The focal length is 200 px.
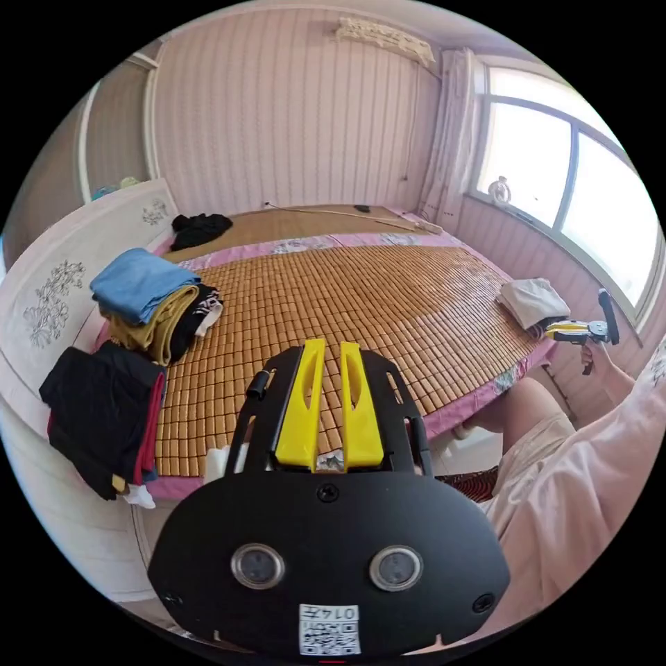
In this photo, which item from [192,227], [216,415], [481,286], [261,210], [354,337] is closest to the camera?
[216,415]

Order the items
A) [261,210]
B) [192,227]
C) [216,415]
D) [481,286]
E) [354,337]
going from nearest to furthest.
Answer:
[216,415], [354,337], [481,286], [192,227], [261,210]

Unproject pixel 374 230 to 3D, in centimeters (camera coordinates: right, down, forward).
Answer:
(28.4, -80.2, 132.1)

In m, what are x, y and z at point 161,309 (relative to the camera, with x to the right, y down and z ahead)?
(-0.467, -0.077, 0.399)

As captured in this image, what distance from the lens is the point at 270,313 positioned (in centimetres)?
63.2

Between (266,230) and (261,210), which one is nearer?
(266,230)

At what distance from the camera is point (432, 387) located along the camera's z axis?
0.474 meters

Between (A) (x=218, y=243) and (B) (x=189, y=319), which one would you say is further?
(A) (x=218, y=243)

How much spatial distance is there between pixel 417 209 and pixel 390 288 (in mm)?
2239

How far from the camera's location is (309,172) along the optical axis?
162.0cm

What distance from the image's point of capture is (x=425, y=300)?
73.7 cm

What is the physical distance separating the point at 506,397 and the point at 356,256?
0.924 m

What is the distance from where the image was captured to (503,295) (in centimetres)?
74.8

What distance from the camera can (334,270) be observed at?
0.851 metres

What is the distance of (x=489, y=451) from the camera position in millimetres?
820

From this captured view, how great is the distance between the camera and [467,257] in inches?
45.02

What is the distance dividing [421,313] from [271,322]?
526mm

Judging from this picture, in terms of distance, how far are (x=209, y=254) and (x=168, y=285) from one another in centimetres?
74.7

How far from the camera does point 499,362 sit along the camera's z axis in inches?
20.96

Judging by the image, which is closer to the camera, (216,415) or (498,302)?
(216,415)

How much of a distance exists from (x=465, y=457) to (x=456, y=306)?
82.0 centimetres

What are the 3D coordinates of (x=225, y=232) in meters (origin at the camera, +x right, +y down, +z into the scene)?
(-0.890, -0.851, 1.302)

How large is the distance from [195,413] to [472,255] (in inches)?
70.85
